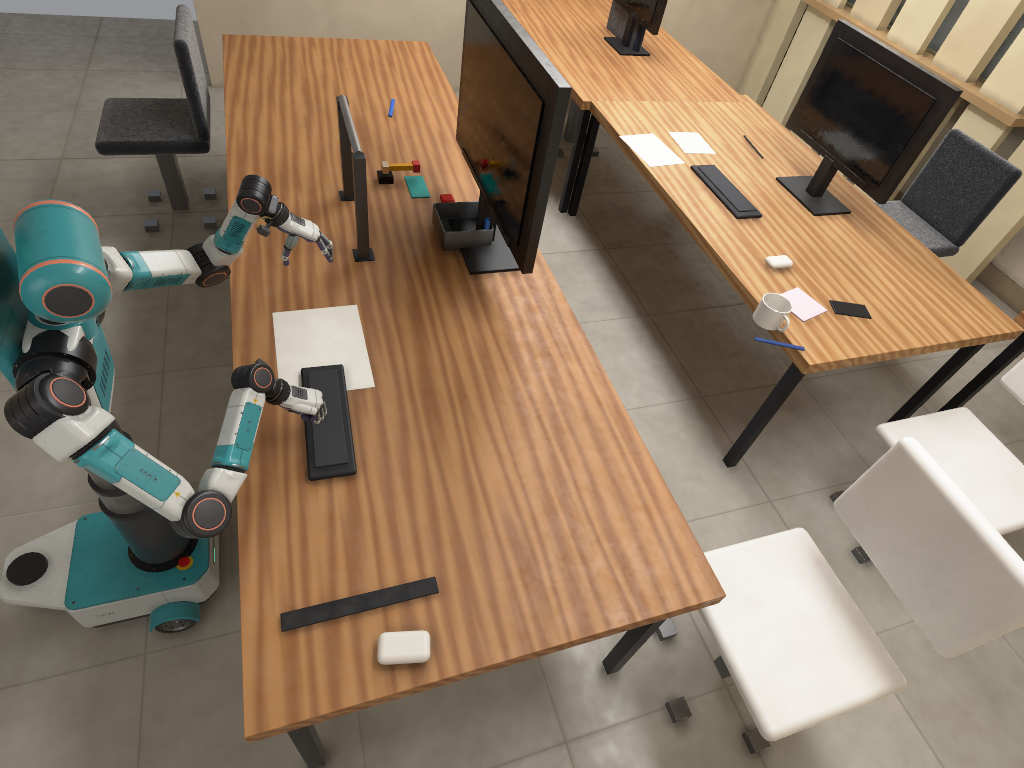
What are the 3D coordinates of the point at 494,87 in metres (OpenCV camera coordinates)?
(-0.055, -0.927, 1.870)

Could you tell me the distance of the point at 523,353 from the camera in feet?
6.30

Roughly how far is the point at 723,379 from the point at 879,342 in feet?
2.90

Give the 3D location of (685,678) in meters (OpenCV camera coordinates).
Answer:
(0.594, 1.009, 2.049)

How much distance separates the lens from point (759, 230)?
2.63 metres

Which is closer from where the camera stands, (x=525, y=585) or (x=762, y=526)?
(x=525, y=585)

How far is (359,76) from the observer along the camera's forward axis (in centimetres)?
307.0

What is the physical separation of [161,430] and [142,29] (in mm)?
4102

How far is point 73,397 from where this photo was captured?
1.09 metres

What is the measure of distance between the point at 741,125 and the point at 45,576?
370.3 centimetres

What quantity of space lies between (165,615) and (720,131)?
3351mm

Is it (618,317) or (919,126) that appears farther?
(618,317)

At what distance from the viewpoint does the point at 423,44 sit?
3465 mm

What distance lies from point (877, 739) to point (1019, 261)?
335.2 centimetres

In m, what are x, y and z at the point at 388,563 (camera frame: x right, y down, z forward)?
(-0.289, 0.420, 1.400)

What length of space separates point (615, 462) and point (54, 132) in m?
4.04

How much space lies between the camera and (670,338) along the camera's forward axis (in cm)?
320.4

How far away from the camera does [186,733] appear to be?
1.74 meters

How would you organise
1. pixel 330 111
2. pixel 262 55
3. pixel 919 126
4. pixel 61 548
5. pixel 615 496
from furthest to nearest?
1. pixel 262 55
2. pixel 330 111
3. pixel 919 126
4. pixel 61 548
5. pixel 615 496

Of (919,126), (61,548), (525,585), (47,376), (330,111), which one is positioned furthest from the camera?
(330,111)

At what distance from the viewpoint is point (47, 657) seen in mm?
1818

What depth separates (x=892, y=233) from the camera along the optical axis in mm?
2790
